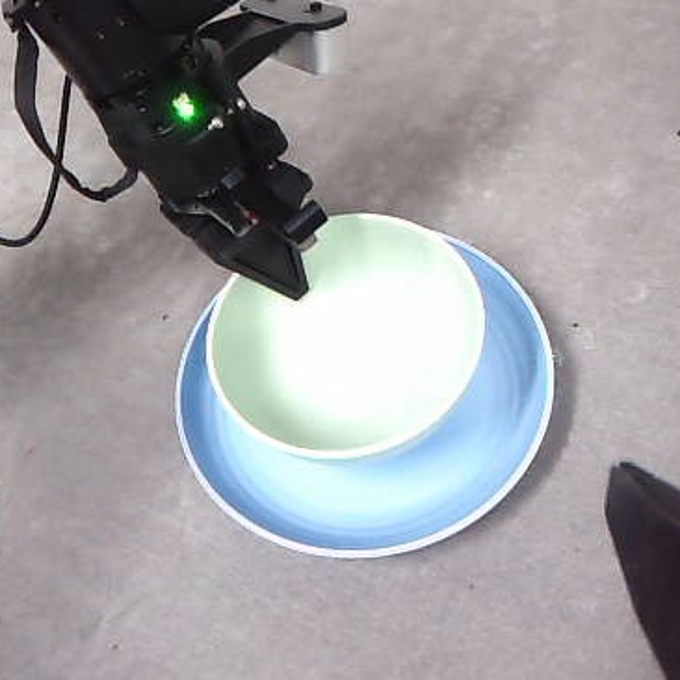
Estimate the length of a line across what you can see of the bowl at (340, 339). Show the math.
Actual span: about 13.7 cm
Opposite edges: (232, 413), (469, 271)
Span in the image = sqrt((469 - 232)^2 + (413 - 271)^2) = 276 px
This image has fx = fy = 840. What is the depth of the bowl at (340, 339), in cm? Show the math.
Depth = focal length * actual span / span in the image = 840 * 13.7 / 276 = 41.7 cm
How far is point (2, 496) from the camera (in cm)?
46.5
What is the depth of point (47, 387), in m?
0.50
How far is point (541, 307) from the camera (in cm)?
47.3
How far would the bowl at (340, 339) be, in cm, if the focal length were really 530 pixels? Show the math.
Depth = focal length * actual span / span in the image = 530 * 13.7 / 276 = 26.3 cm
